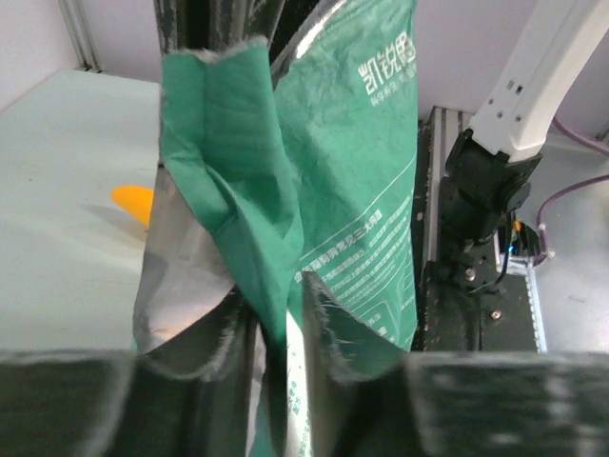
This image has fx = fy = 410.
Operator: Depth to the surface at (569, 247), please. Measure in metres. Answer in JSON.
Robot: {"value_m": 0.557}
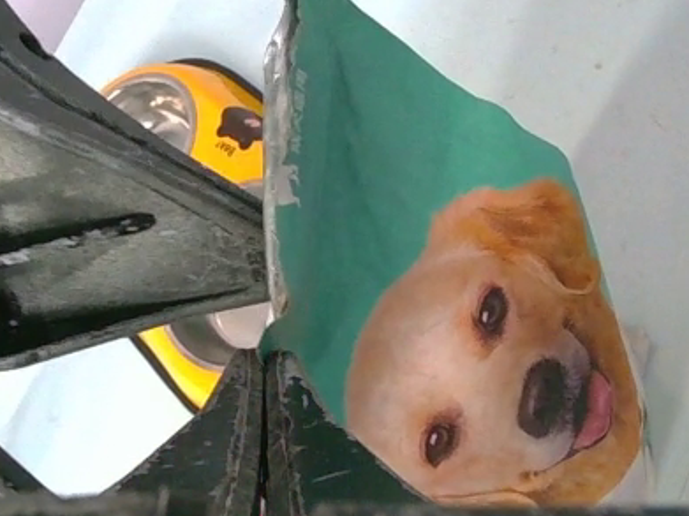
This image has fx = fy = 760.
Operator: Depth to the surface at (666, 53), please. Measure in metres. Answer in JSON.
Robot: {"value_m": 0.509}
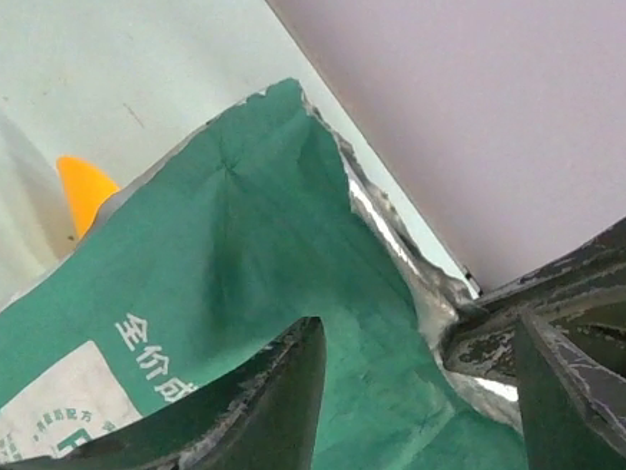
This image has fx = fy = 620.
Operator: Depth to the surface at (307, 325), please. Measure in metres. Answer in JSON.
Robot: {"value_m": 0.136}
